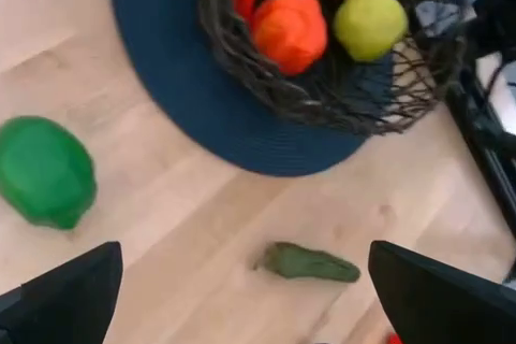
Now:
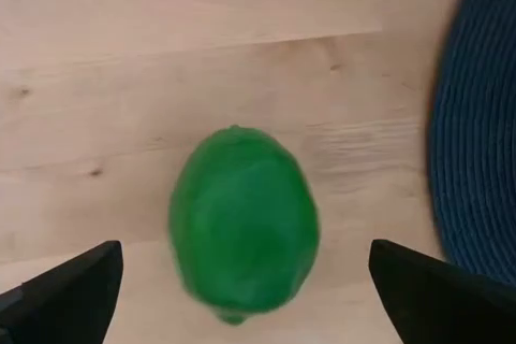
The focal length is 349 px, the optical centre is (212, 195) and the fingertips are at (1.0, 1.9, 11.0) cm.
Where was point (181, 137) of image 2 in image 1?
out of view
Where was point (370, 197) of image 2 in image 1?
[129, 127]
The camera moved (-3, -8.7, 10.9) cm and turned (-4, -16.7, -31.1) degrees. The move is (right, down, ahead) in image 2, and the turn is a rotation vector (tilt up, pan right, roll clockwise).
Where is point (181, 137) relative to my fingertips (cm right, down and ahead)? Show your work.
Same point in image 1: out of view, so can't triangulate
Depth by eye ≈ 17.6 cm
Right of the camera = (x − centre x) × depth ÷ focal length = (181 − 212) × 17.6 ÷ 349 = -1.6 cm
Down from the camera = (y − centre y) × depth ÷ focal length = (137 − 195) × 17.6 ÷ 349 = -2.9 cm
From the fingertips = (right, down, depth) − fingertips = (-1.6, -2.9, 17.6) − (1.0, 1.9, 11.0) = (-2.6, -4.8, 6.6) cm
If I closed now, would that point be between the fingertips? no
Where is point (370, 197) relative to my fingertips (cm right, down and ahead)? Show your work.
Same point in image 1: (129, 127)
Lens distortion: small
Corrected for the turn = (129, 127) rotated by (4, 16.7, 31.1) degrees = (281, 97)
Disparity in y = 97 − 197 = -100 px
Pixels from centre = 97 − 195 = -98 px
Depth = (focal length × move down − pixels from centre × move ahead) ÷ disparity = (349 × (-8.7) − (-98) × 10.9) ÷ (-100) = (-3036.3 − (-1068.2)) ÷ (-100) = -1968.1 ÷ (-100) = 19.7 cm
Right of the camera = (x − centre x) × depth ÷ focal length = (370 − 212) × 19.7 ÷ 349 = 8.9 cm
Down from the camera = (y − centre y) × depth ÷ focal length = (197 − 195) × 19.7 ÷ 349 = 0.1 cm
From the fingertips = (right, down, depth) − fingertips = (8.9, 0.1, 19.7) − (1.0, 1.9, 11.0) = (7.9, -1.8, 8.7) cm
If I closed now, would that point be between the fingertips? no
